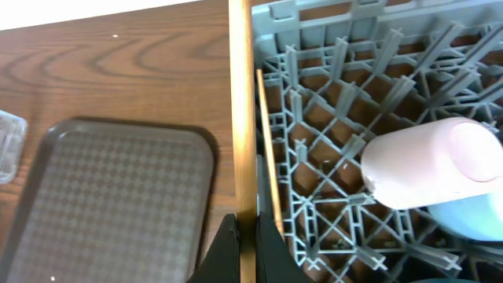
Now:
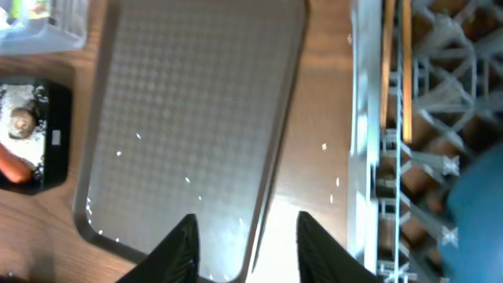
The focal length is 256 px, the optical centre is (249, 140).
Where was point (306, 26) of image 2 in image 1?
[217, 168]
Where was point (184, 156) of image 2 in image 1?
out of view
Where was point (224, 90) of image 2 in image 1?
[143, 228]
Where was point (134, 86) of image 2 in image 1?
[55, 223]
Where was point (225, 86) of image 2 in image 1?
[145, 223]
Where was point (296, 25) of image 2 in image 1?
[208, 167]
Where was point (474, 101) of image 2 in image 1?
[356, 244]
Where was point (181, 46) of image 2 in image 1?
[106, 183]
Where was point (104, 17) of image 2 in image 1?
[35, 154]
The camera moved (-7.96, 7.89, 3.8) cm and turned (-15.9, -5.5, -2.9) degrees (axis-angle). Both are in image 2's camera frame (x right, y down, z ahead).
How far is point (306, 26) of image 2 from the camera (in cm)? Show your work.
In image 1: (217, 168)
Lens distortion: small
Without the rotation = (217, 168) rotated by (15.9, 5.5, 2.9) degrees = (242, 95)
Parallax in y = 95 − 26 = 69 px
Pixels from centre = 95 − 140 = -45 px
Depth = (focal length × move down − pixels from centre × move ahead) / parallax = (256 × 7.89 − (-45) × 3.8) / 69 = (2019.84 − (-171)) / 69 = 2190.84 / 69 = 31.8 cm
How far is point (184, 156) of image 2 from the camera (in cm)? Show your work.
In image 1: out of view, so can't triangulate
Estimated depth ≈ 35.8 cm
